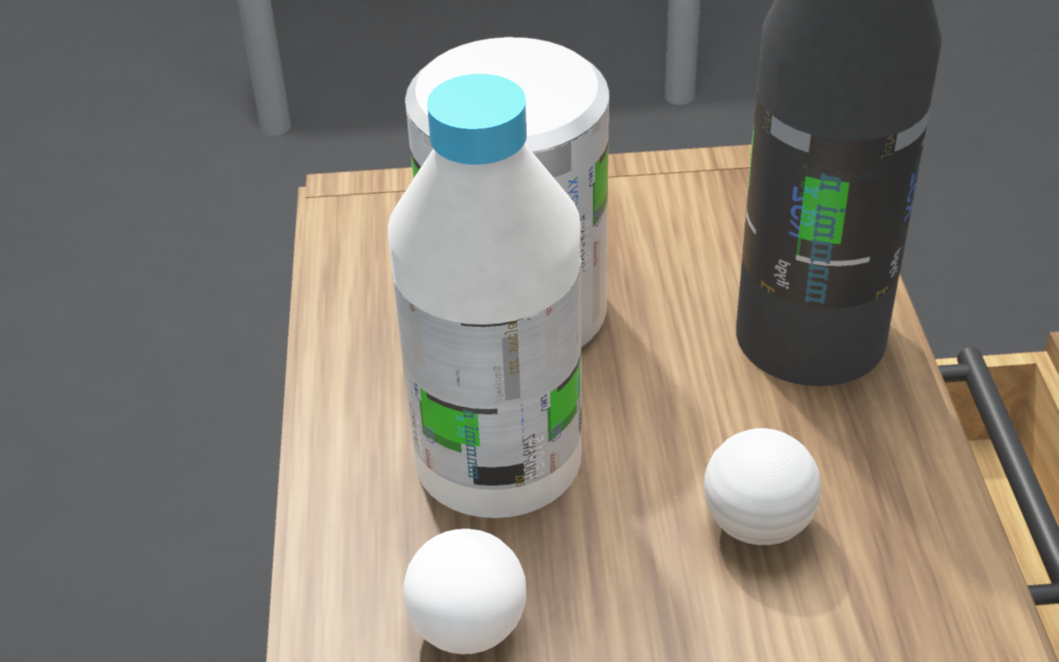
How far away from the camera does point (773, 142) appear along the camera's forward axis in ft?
1.684

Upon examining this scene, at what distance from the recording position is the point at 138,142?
136.5cm

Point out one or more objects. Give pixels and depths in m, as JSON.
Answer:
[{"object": "ball", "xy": [762, 486], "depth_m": 0.489}]

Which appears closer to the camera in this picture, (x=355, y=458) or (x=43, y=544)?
(x=355, y=458)

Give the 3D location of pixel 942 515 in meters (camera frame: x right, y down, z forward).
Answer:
(0.146, 0.065, 0.523)

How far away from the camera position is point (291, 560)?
516mm

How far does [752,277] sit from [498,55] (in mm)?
127

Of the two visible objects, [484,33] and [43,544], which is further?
[484,33]

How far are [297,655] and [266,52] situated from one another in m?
0.910

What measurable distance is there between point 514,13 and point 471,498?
106.8 cm

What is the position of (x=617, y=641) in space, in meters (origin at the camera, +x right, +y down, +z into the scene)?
(0.029, 0.102, 0.487)

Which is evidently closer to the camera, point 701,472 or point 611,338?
point 701,472

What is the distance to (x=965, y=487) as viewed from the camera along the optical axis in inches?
20.96

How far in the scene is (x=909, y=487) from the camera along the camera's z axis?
1.749 ft

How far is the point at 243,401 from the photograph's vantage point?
1.109 m

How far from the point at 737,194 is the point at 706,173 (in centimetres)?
2.1

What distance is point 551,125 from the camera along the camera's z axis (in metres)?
0.516

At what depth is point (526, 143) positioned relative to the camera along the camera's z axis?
512 mm
